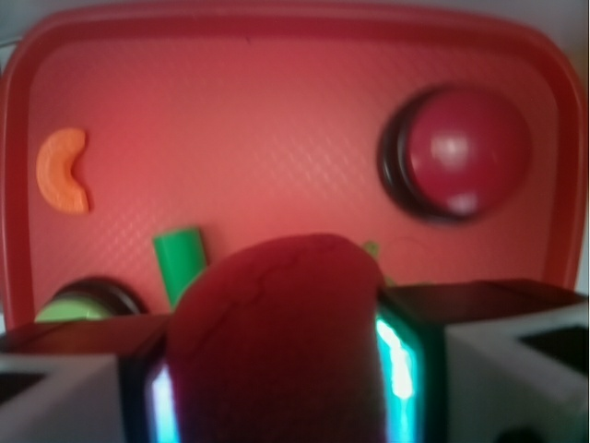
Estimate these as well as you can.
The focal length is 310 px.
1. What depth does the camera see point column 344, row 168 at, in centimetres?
20.8 cm
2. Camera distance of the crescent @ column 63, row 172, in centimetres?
21.2 cm
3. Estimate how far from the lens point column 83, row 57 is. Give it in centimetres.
21.2 cm
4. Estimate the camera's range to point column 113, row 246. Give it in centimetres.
22.1 cm
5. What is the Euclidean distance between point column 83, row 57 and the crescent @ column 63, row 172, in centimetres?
8.7 cm
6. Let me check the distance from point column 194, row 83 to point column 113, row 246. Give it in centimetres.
13.2 cm
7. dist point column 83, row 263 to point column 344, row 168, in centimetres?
20.4 cm
